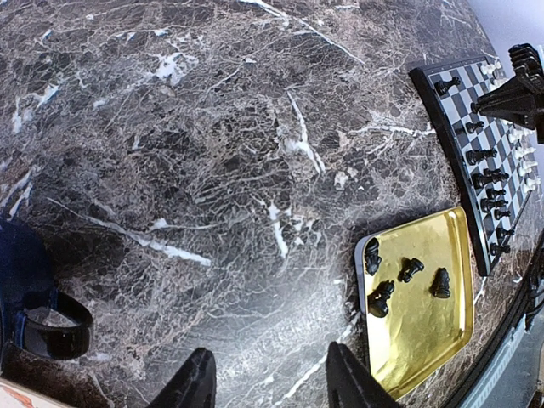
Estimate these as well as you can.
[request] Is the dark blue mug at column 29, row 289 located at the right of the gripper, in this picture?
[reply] nope
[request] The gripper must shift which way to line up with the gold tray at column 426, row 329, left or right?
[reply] right
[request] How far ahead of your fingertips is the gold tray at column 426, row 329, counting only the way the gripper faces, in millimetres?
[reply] 123 millimetres
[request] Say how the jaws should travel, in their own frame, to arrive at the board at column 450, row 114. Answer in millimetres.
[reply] 220 millimetres to the right, 69 millimetres up, 248 millimetres forward
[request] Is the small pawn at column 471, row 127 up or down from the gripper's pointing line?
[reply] up
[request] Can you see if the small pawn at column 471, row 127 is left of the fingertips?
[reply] nope
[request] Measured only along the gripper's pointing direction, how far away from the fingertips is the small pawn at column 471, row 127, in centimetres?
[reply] 25 centimetres
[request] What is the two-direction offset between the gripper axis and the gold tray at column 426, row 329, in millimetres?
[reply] 170 millimetres to the right, 140 millimetres down
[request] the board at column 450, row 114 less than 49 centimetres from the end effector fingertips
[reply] yep
